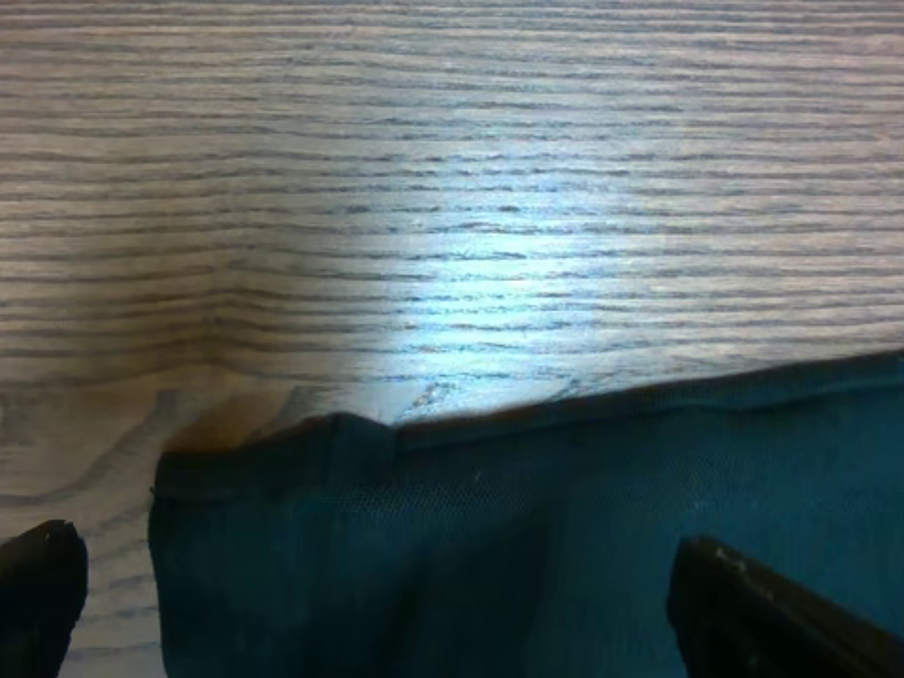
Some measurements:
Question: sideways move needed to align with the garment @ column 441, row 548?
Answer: right 1.5 centimeters

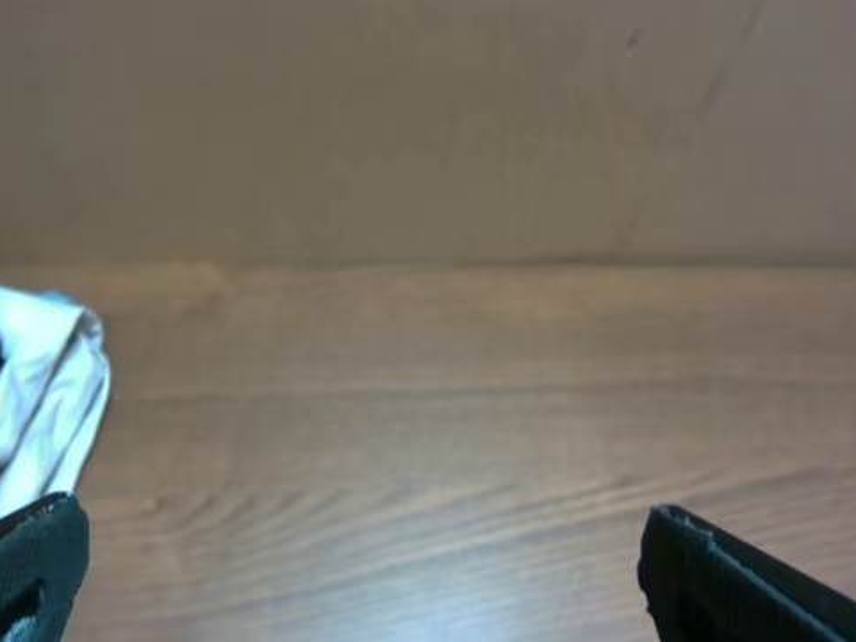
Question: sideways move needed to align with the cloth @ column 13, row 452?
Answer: left 23.4 centimeters

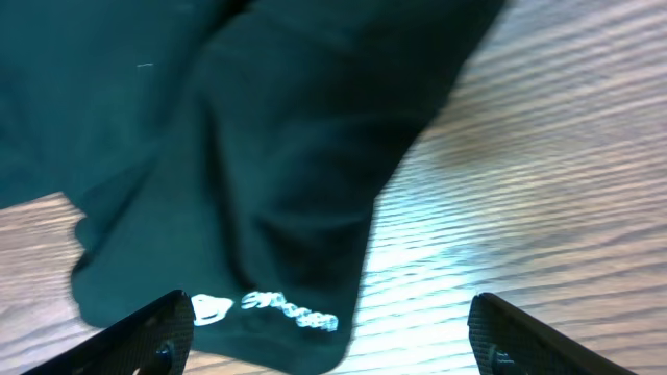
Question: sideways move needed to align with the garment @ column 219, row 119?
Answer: left 4.6 centimeters

